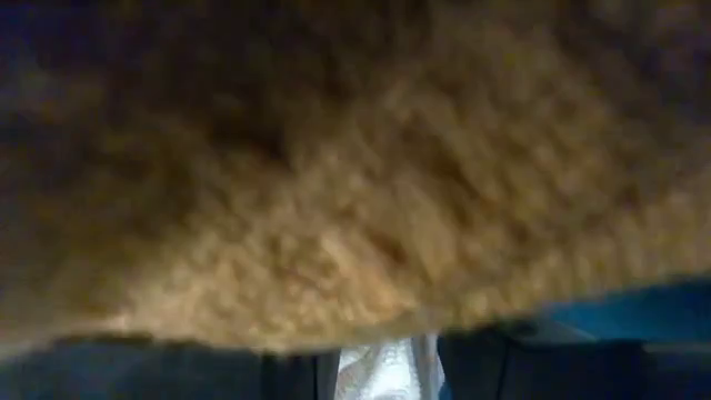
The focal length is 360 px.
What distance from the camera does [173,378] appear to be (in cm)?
3.6

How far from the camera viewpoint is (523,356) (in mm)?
57

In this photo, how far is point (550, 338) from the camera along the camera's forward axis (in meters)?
0.056

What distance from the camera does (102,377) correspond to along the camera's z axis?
3.5 centimetres

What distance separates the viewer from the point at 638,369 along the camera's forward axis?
0.124 ft

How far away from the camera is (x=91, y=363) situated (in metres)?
0.035

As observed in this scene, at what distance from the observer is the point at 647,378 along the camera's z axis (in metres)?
0.037
